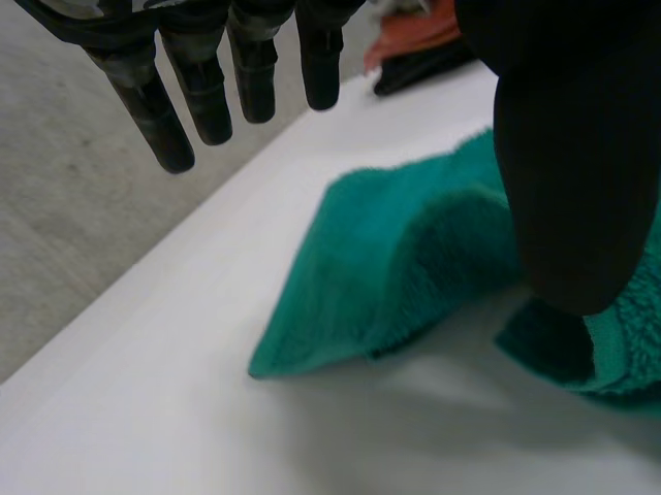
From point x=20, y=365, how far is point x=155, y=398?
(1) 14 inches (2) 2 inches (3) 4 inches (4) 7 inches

(1)

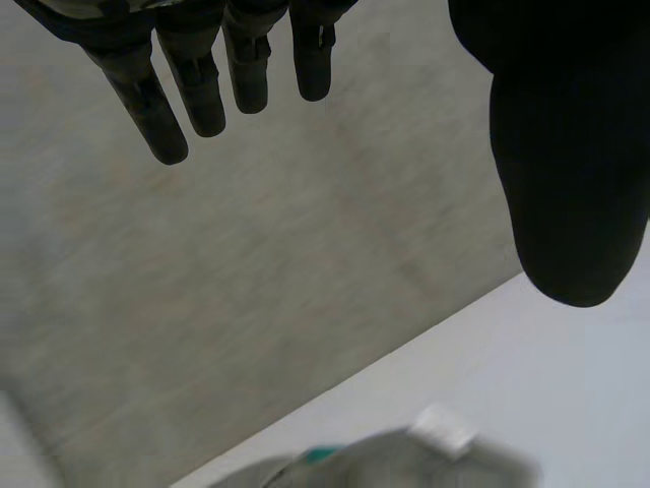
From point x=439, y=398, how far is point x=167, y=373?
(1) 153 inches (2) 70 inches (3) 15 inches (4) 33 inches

(3)

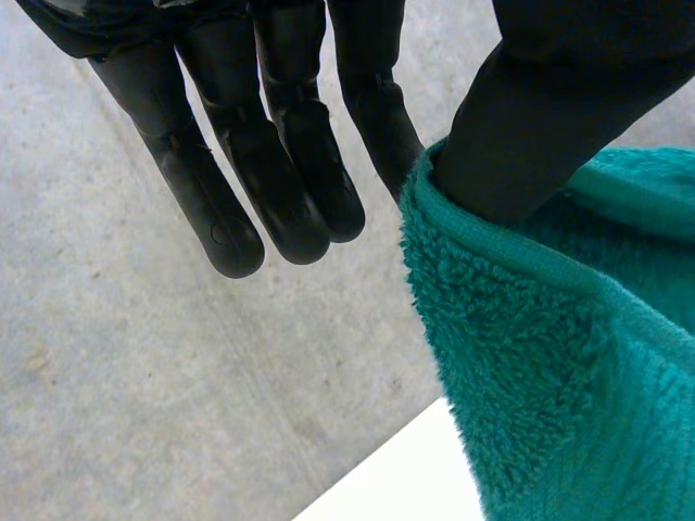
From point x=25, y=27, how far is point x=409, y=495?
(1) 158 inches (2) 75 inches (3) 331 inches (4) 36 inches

(4)

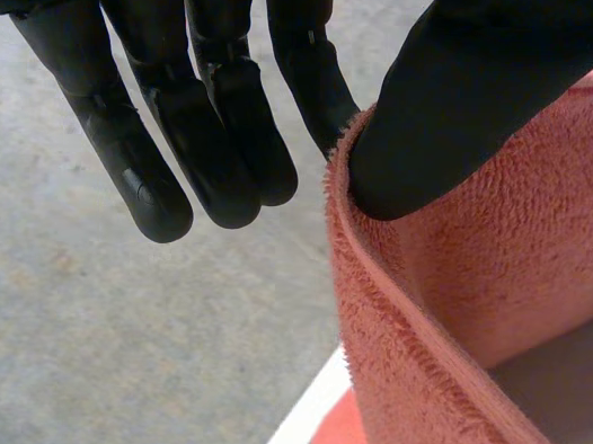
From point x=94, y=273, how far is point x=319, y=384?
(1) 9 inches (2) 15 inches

(2)

